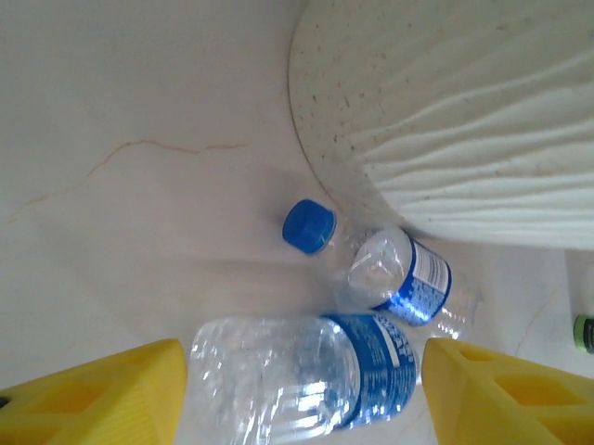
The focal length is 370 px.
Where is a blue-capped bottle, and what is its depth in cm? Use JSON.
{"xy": [380, 269], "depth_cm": 22.1}
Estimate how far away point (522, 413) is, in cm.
5.8
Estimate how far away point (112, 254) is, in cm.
18.6
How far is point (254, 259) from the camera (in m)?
0.230
